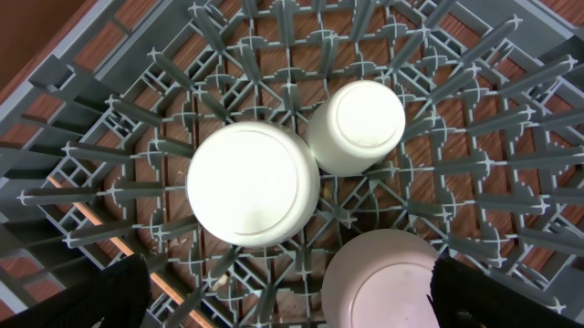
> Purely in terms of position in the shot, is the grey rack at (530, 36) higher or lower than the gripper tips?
higher
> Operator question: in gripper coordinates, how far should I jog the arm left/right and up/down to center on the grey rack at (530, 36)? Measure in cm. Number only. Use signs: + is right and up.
[24.1, 6.4]
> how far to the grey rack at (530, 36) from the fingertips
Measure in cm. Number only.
35.3
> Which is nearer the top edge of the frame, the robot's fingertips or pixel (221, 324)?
the robot's fingertips
